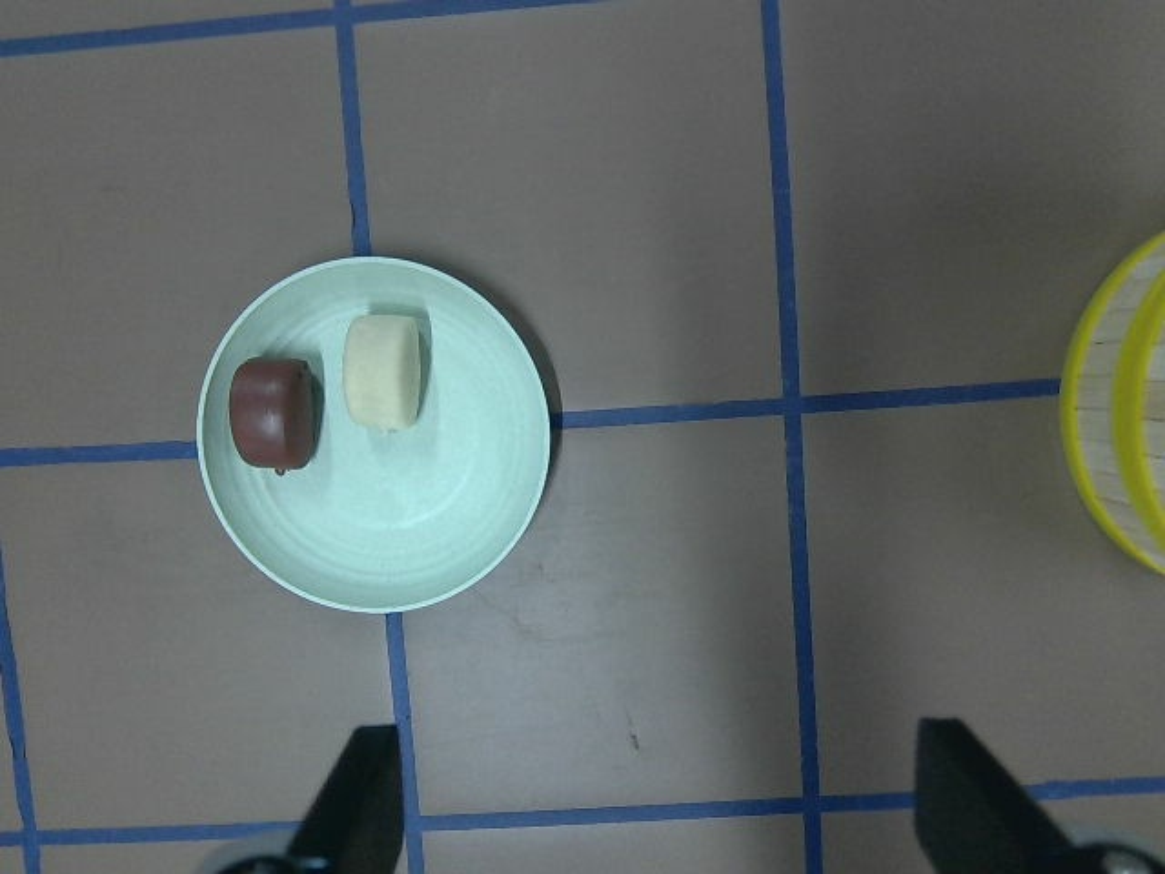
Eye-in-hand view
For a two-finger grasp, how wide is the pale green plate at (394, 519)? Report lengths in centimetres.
Approx. 20.0 cm
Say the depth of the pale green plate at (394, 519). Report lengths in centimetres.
Approx. 49.9 cm
